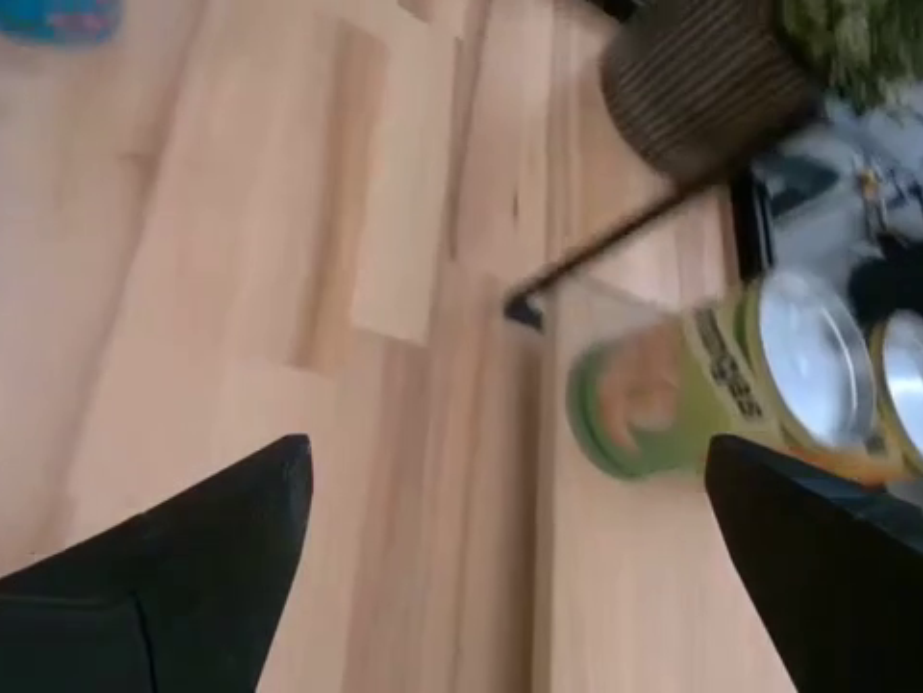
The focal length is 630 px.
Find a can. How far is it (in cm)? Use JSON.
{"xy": [748, 366], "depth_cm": 21.7}
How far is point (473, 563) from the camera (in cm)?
29.1
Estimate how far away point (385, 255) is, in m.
0.314
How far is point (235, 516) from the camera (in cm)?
7.7
